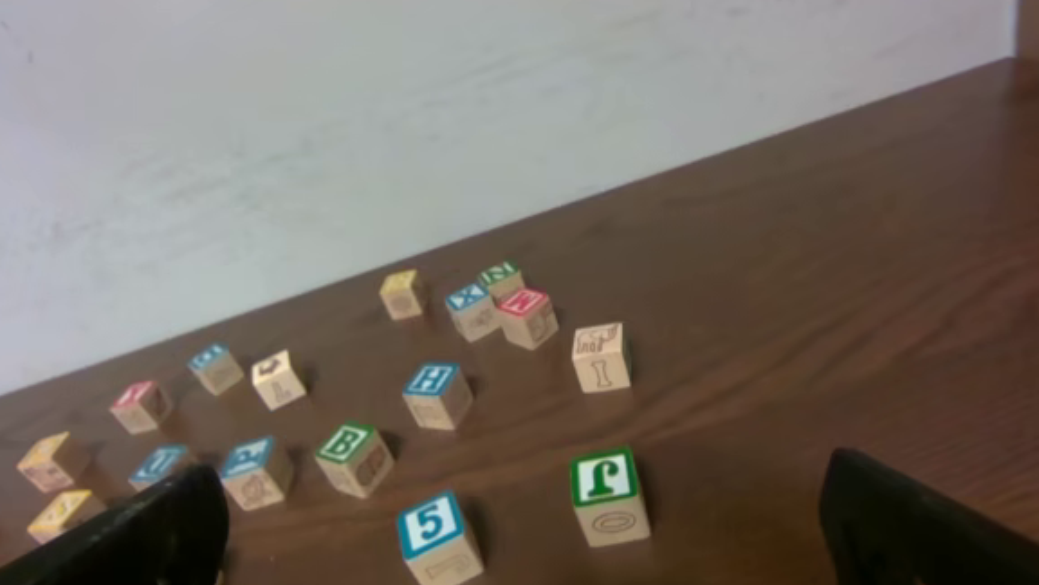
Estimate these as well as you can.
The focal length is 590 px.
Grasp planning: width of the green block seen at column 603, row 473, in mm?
30 millimetres, roughly.
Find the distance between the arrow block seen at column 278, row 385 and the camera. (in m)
Around 0.45 metres.
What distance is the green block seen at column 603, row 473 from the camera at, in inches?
11 inches or so.
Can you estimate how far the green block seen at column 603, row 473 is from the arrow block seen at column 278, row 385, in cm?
Straight line: 29 centimetres.
